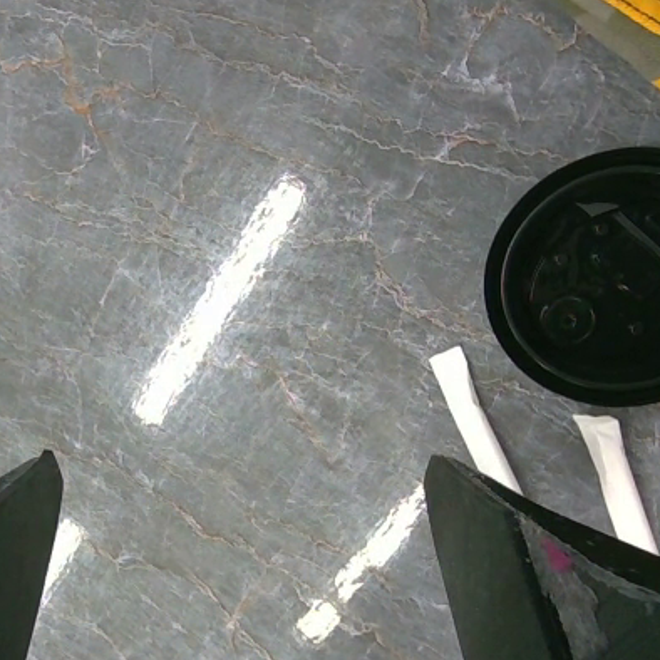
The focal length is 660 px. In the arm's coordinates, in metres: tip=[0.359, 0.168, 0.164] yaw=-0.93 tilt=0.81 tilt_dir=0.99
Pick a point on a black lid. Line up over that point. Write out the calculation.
Black lid: pixel (630, 277)
Where the gripper would land: (359, 392)
Offset right in the picture ≈ 0.102 m
Offset up in the picture ≈ 0.048 m
Picture right, in the arm's axes = (cos(yaw), sin(yaw)) = (cos(-0.93), sin(-0.93)) = (0.598, -0.802)
Picture up, in the arm's axes = (-sin(yaw), cos(yaw)) = (0.802, 0.598)
Move = offset right · picture right + offset up · picture up = 0.102 · (0.598, -0.802) + 0.048 · (0.802, 0.598) = (0.099, -0.053) m
Goal = tip + move = (0.359, 0.168) + (0.099, -0.053) = (0.458, 0.115) m
Distance to move = √(0.099² + (-0.053)²) = 0.112 m
Lined up before the move (within 0.02 m)? 0.112 ≥ 0.02, so no
